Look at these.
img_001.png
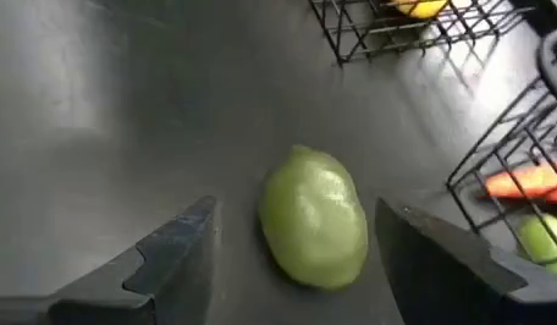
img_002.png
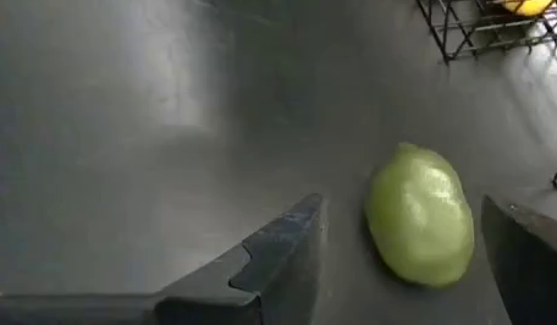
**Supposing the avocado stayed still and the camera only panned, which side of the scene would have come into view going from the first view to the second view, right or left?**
left

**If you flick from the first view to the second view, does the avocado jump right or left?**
right

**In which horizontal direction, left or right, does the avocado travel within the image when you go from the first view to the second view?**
right

